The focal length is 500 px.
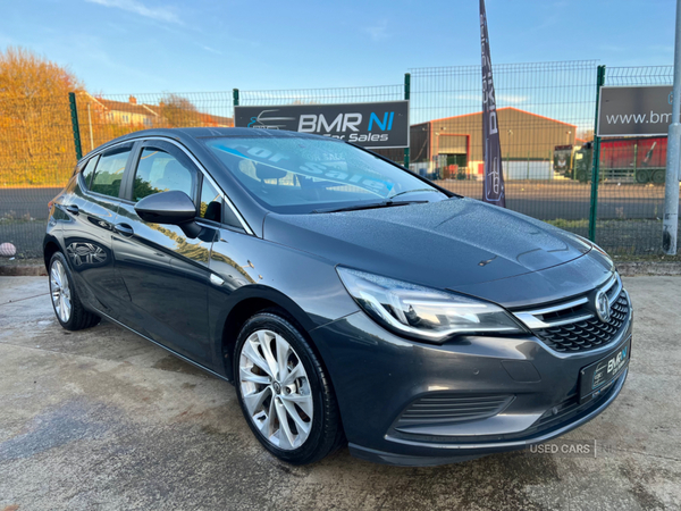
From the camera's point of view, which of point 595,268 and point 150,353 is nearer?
point 595,268

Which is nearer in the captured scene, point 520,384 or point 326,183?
point 520,384

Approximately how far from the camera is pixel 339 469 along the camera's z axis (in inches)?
87.9

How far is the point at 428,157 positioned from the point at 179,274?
7.37 m

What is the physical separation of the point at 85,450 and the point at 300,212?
1.56m

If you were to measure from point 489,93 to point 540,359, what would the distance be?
5.55 meters

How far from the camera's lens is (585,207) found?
8773 mm

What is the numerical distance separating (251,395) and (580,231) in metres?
7.84

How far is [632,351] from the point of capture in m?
3.51

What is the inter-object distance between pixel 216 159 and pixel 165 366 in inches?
63.7

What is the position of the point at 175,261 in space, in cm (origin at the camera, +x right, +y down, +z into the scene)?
(-87, 3, 263)

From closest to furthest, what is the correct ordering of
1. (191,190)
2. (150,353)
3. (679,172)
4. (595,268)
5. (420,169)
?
(595,268), (191,190), (150,353), (679,172), (420,169)

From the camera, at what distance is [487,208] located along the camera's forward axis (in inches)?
114

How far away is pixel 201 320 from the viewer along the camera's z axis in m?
2.54

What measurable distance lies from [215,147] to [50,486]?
1823 millimetres

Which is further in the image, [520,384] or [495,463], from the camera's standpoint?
[495,463]

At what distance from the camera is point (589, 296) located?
1.98 meters

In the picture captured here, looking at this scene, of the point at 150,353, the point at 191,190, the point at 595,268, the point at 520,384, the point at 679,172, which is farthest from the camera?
the point at 679,172

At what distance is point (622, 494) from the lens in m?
2.03

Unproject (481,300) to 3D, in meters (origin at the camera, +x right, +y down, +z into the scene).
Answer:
(0.50, 0.16, 1.77)

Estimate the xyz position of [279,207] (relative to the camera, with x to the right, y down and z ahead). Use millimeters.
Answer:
(-293, -233, 2410)

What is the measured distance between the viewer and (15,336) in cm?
420

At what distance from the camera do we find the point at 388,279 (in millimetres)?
1847
